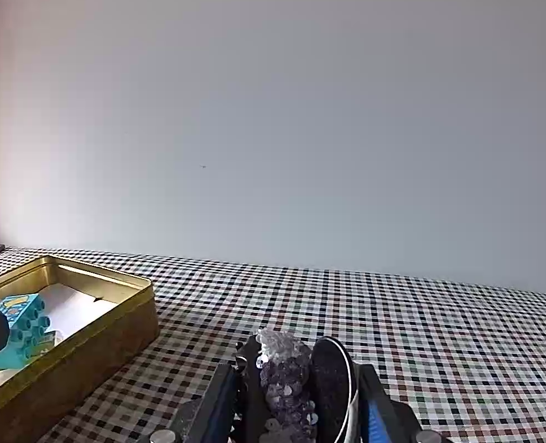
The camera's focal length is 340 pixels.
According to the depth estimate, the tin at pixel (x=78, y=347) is 7.8 in from the camera.
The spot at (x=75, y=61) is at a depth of 17.1 in.
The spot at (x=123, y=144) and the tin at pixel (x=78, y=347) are 13.1 in apart.
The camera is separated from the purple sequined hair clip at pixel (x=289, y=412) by 3.7 in.
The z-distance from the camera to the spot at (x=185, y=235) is 18.4 in.
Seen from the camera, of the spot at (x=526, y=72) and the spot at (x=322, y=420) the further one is the spot at (x=526, y=72).
